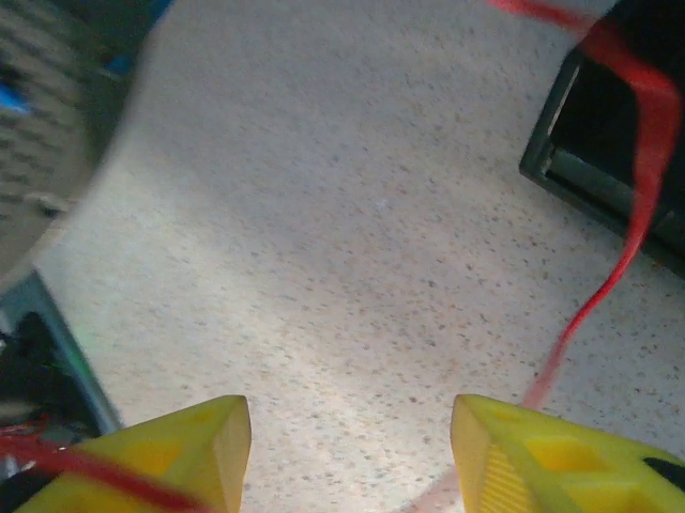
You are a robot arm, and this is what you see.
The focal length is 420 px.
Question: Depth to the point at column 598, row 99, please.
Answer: 22.2 cm

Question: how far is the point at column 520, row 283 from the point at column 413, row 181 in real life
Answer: 10.6 cm

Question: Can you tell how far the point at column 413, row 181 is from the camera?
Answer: 30.5 cm

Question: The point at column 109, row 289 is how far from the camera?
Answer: 43.4 cm

